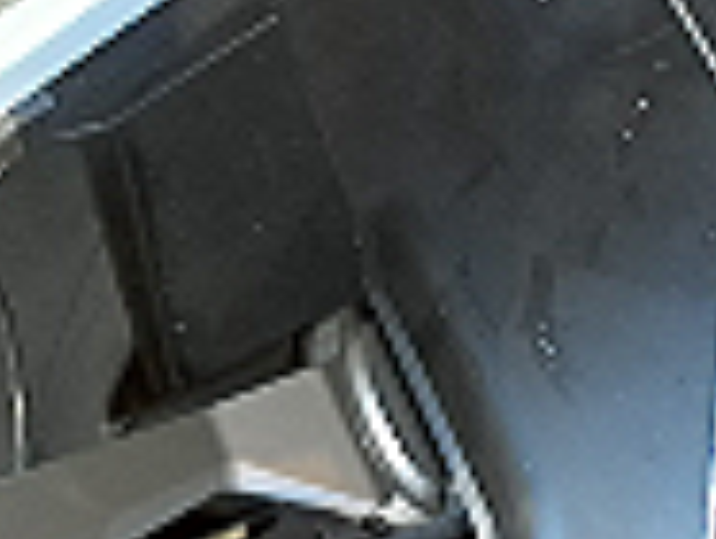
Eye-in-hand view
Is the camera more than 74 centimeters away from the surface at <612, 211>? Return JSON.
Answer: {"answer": false}
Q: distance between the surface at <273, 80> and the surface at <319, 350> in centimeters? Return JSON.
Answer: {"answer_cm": 26.1}
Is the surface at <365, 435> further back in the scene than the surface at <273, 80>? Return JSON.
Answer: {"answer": false}
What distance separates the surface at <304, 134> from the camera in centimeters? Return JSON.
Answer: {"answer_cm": 50.7}
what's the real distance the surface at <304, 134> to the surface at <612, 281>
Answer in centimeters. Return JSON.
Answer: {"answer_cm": 25.1}
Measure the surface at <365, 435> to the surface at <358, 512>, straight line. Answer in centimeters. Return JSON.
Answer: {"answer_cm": 3.8}
